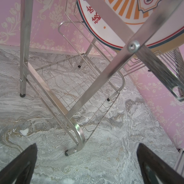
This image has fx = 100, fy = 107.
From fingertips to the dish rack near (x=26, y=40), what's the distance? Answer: 21.1cm
